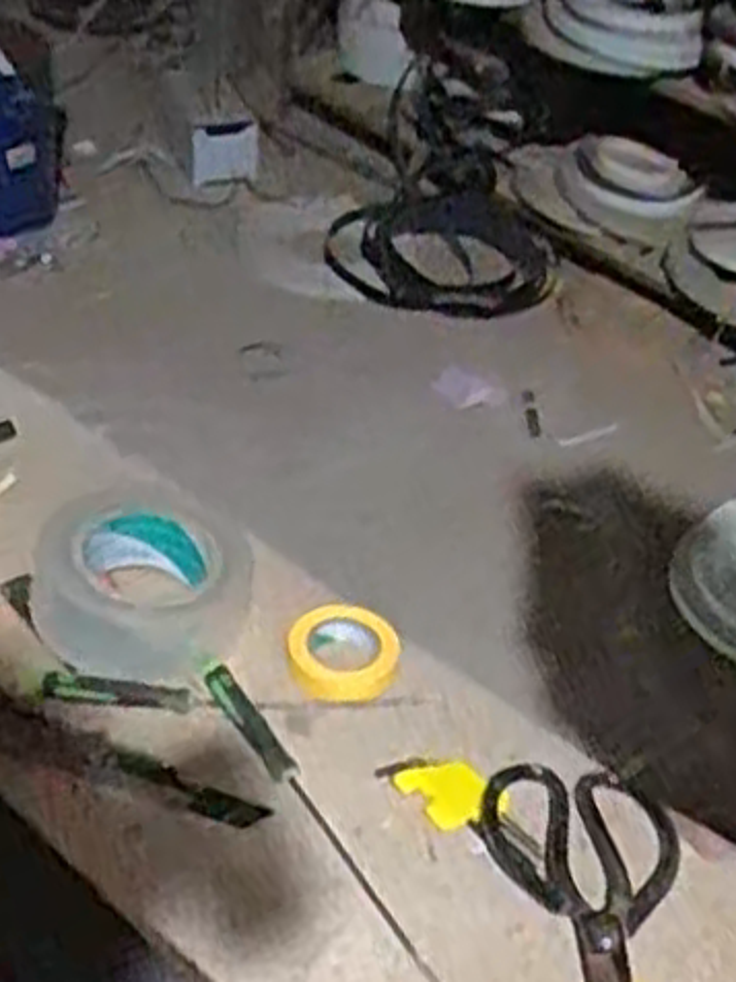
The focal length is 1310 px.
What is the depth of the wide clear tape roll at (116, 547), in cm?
78.5
